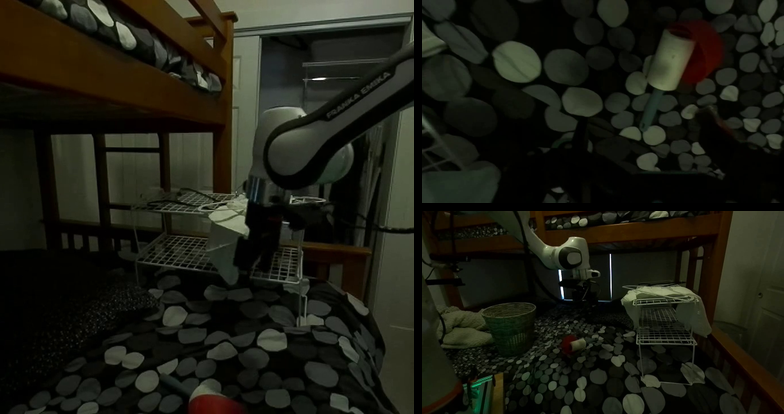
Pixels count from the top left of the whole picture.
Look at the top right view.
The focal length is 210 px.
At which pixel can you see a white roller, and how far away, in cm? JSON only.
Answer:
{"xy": [670, 60], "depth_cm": 36.4}

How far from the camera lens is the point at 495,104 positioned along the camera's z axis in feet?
1.434

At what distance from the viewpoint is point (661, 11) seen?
0.365 metres

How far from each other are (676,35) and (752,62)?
179 millimetres

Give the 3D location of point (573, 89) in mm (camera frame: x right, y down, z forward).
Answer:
(-64, -26, 428)

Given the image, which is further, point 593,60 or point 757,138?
point 757,138

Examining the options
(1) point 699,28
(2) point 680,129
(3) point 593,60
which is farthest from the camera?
(2) point 680,129

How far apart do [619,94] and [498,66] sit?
24.4 centimetres

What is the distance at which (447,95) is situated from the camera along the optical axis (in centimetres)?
42.2

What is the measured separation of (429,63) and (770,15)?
2.071 ft

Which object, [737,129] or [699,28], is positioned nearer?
[699,28]

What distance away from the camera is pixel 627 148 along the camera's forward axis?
1.664 ft

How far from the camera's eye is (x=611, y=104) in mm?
448

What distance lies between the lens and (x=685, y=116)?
1.545ft

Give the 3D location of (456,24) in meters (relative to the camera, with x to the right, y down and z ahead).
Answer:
(-0.258, -0.136, 0.361)

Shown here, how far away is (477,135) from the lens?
0.471 m

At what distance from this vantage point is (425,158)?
476mm

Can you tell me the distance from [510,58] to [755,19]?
45.5cm
